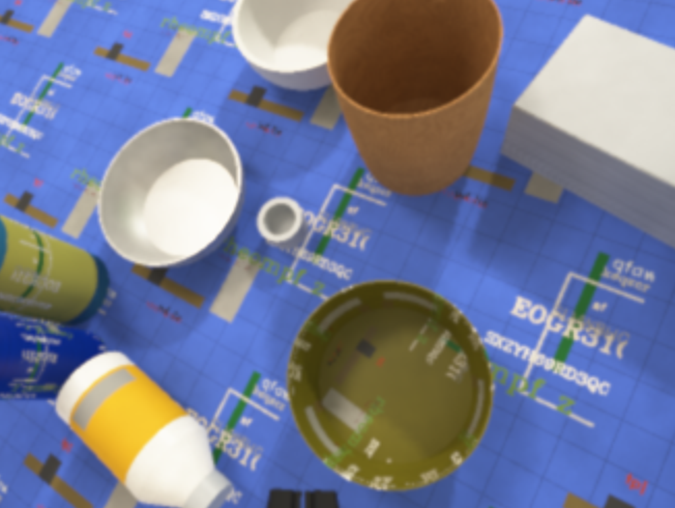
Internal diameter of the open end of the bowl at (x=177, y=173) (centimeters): 11
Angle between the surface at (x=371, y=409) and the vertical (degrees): 90
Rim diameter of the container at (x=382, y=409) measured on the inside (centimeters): 11
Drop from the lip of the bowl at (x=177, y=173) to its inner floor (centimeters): 3
